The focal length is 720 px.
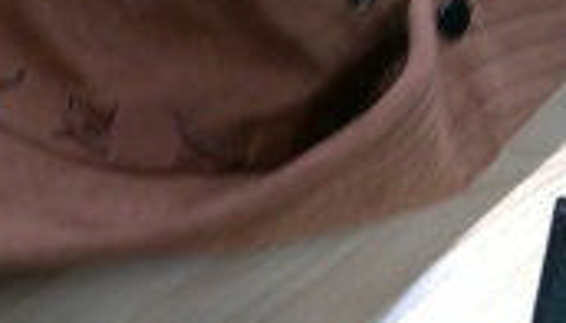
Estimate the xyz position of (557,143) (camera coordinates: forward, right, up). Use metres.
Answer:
(0.284, 0.096, 0.006)

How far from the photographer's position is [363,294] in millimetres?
220

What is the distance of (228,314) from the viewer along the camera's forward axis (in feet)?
0.673

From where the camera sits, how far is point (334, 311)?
21.4 centimetres

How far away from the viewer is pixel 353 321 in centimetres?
21.3

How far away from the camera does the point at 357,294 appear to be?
0.220 meters

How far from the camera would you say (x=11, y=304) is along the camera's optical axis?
192 millimetres

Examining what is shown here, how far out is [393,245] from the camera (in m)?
0.235

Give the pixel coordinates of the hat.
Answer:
(93, 4)

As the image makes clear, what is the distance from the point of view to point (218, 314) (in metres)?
0.204
